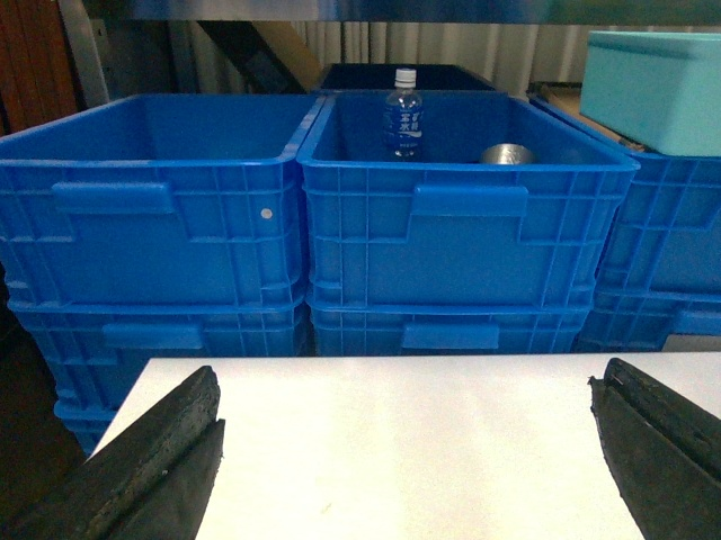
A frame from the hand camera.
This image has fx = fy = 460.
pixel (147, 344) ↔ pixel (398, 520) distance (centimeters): 32
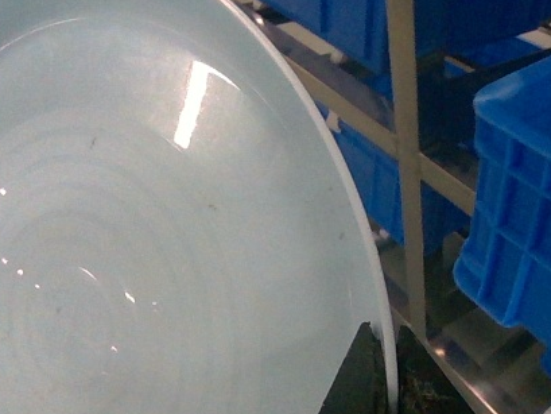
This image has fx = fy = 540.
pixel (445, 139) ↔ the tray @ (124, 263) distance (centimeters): 50
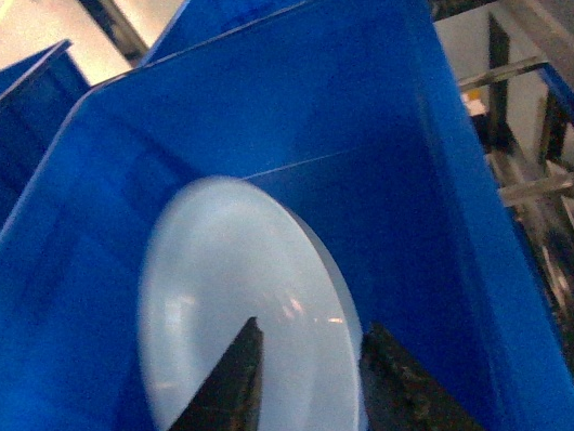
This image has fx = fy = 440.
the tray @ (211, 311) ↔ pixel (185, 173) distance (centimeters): 24
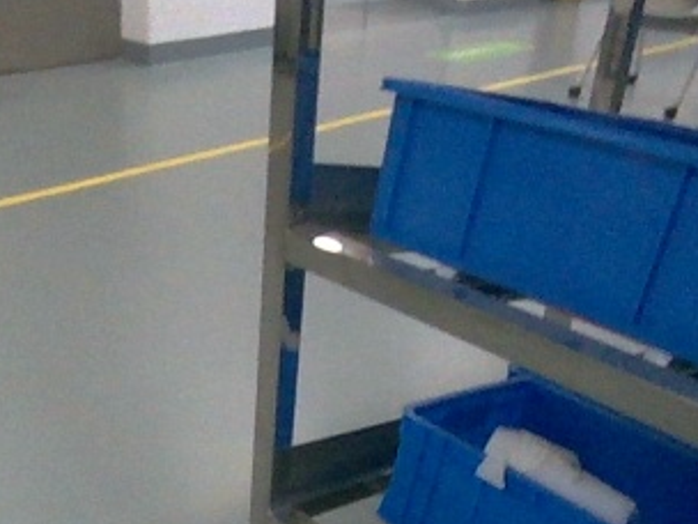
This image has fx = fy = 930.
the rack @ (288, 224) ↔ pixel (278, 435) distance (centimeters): 30
